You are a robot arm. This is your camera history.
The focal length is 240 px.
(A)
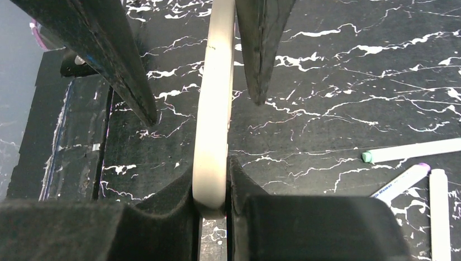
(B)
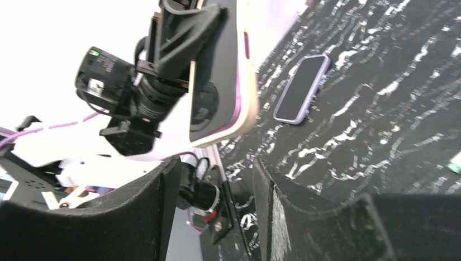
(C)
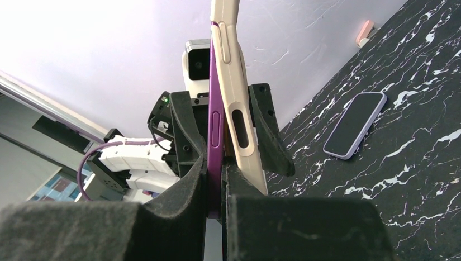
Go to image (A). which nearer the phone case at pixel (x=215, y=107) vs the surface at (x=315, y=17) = The phone case at pixel (x=215, y=107).
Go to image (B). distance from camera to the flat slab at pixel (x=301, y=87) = 49 centimetres.
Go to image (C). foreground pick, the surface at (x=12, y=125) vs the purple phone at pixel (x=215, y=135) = The purple phone at pixel (x=215, y=135).
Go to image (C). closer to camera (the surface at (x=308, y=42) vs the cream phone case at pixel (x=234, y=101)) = The cream phone case at pixel (x=234, y=101).
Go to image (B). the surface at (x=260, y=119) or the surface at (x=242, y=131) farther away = The surface at (x=260, y=119).
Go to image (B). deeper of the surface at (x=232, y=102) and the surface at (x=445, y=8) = The surface at (x=445, y=8).
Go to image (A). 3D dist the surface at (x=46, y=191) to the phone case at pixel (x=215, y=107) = 31 centimetres.
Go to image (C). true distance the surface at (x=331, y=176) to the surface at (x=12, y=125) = 367 centimetres.
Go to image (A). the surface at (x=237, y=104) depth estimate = 30 centimetres.
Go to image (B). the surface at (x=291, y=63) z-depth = 58 centimetres.
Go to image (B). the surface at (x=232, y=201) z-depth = 53 centimetres.
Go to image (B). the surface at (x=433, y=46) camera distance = 33 centimetres.
